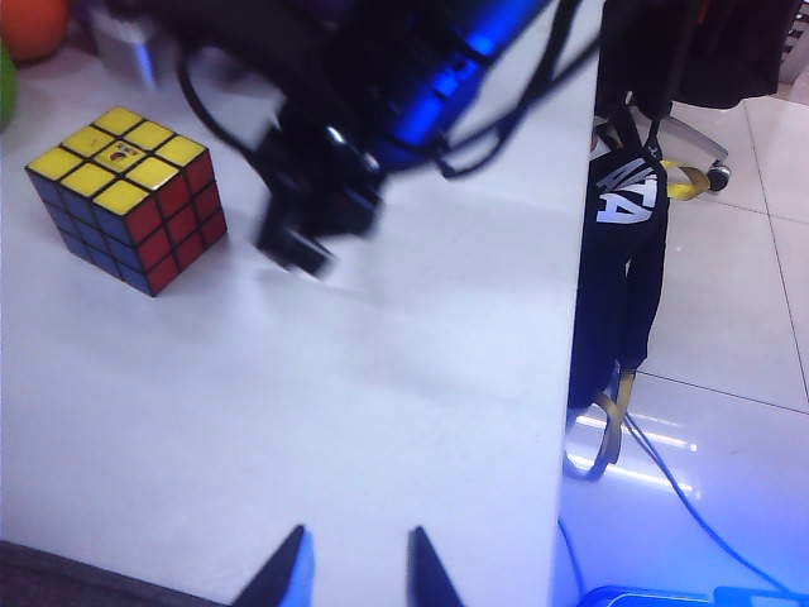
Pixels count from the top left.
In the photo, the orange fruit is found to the left of the gripper.
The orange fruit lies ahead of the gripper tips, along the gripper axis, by 328 millimeters.
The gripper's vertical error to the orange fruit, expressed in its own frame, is 60 millimeters up.
